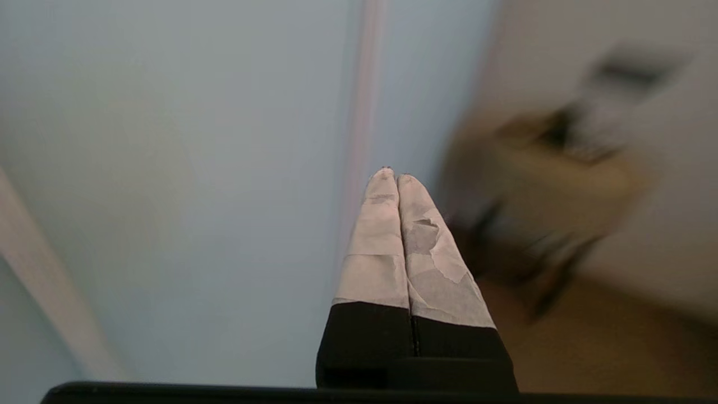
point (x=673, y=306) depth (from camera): 155cm
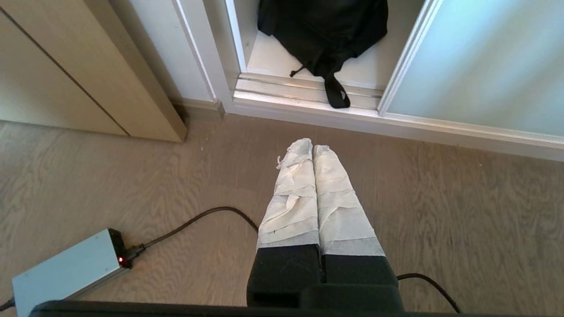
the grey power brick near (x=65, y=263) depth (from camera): 65cm
